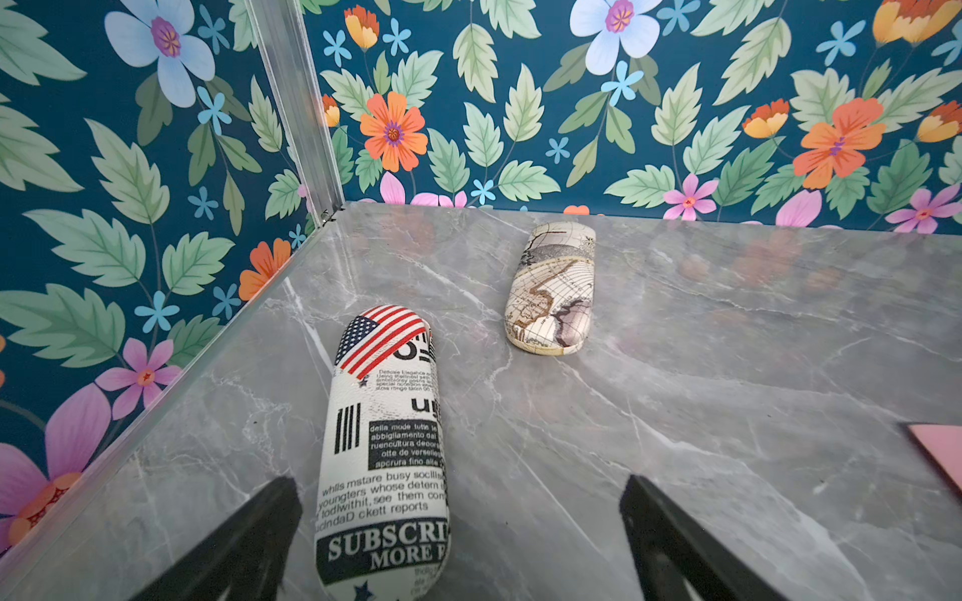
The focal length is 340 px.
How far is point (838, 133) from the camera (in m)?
0.340
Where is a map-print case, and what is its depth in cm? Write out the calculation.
Pixel: (552, 286)
Endpoints: (512, 284), (593, 291)
Apparent span = √((593 − 512)² + (291 − 284)²) = 81 px
Real span ≈ 5.8 cm
Distance = focal length × real span / apparent span = 340 × 5.8 / 81 = 24.3 cm
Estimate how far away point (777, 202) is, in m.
0.382
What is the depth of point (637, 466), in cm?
19.3
